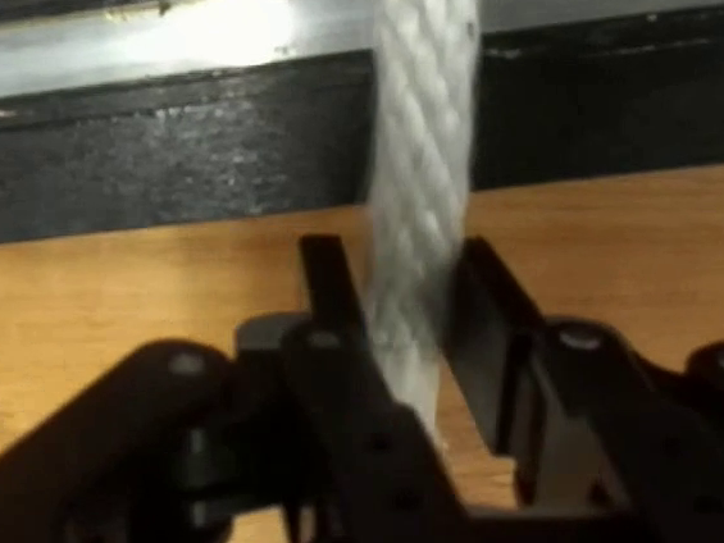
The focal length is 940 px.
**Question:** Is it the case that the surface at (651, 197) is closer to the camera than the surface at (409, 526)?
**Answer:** nope

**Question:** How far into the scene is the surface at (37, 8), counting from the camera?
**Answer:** 15.8 cm

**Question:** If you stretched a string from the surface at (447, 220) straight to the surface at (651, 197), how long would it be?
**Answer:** 8.3 cm

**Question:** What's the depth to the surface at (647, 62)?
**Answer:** 16.3 cm

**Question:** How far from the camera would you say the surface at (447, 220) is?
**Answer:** 16.0 cm

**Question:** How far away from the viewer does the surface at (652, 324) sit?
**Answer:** 23.0 cm

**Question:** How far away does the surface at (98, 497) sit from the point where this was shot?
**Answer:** 9.5 cm

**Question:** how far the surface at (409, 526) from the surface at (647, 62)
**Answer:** 10.5 cm

